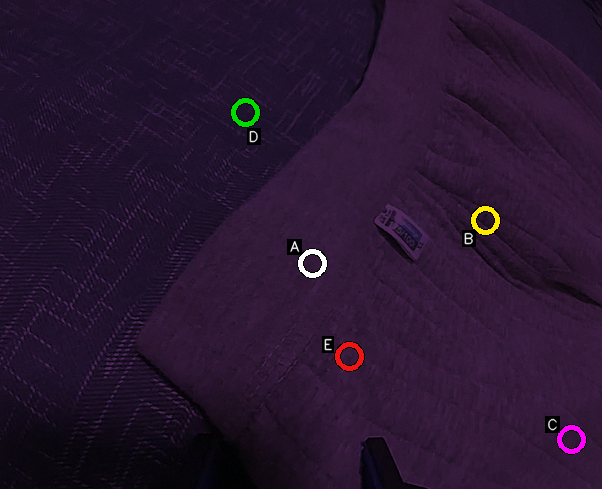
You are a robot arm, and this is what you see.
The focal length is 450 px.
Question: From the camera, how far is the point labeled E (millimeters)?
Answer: Roughly 139 mm

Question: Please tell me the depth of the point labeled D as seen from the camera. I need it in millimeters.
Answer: Roughly 183 mm

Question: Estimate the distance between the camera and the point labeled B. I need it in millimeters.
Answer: Roughly 195 mm

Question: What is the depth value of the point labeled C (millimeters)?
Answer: Roughly 164 mm

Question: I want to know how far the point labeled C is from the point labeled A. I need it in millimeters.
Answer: Roughly 141 mm

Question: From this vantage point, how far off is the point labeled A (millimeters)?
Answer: Roughly 149 mm

